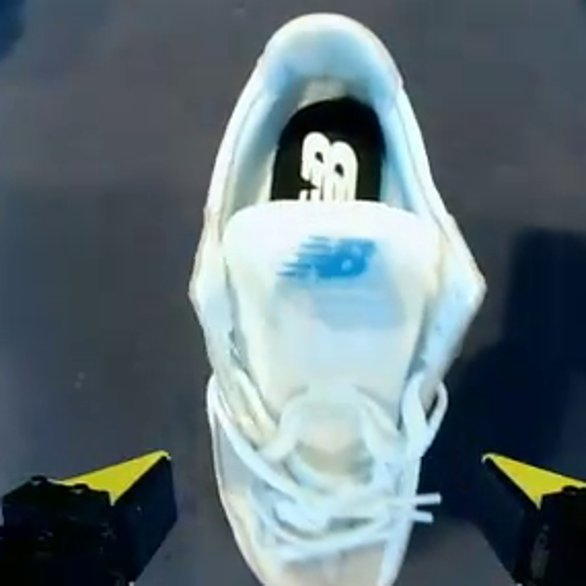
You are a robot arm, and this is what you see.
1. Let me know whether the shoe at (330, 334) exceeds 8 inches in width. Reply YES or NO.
NO
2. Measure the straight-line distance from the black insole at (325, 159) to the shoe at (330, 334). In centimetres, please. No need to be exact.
about 10 centimetres
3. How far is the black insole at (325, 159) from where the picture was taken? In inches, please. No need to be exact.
about 8 inches
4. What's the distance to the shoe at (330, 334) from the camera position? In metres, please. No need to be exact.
about 0.14 metres
